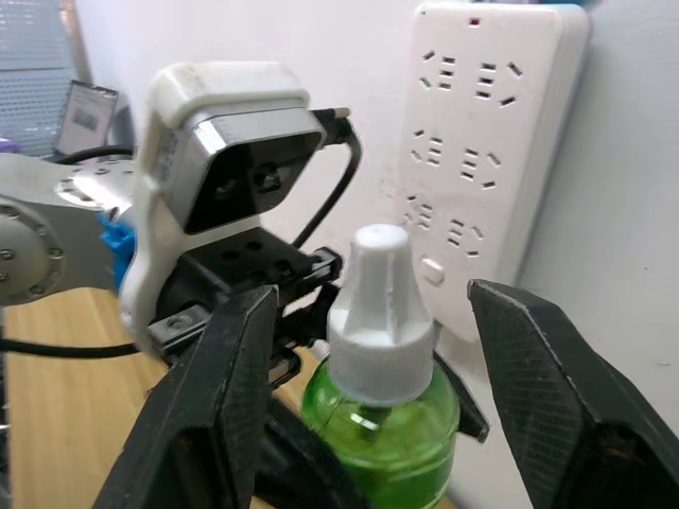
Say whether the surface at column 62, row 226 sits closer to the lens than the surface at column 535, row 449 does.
no
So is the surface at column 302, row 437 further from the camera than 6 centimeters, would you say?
yes
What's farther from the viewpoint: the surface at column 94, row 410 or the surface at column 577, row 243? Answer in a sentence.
The surface at column 94, row 410 is the more distant one.
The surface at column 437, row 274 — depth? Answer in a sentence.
It's 24.8 centimeters away.
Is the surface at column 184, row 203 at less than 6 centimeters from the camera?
no
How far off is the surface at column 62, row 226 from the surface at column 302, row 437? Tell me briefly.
Straight line: 16.0 centimeters.
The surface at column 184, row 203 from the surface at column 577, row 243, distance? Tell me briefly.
Estimated: 19.1 centimeters.
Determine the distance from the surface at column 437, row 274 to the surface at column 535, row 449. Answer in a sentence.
The distance is about 17.9 centimeters.
